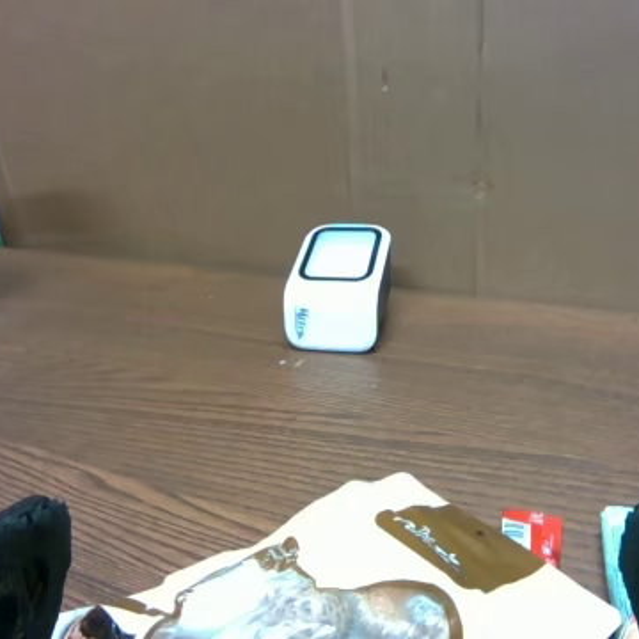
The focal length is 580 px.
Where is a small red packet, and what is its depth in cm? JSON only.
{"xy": [533, 529], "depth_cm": 32.7}
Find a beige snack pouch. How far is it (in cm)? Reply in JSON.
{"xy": [382, 565], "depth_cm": 28.4}
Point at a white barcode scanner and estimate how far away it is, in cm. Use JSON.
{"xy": [336, 299], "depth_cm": 52.6}
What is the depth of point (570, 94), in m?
0.525
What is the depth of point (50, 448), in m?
0.437
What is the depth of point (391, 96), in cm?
59.9
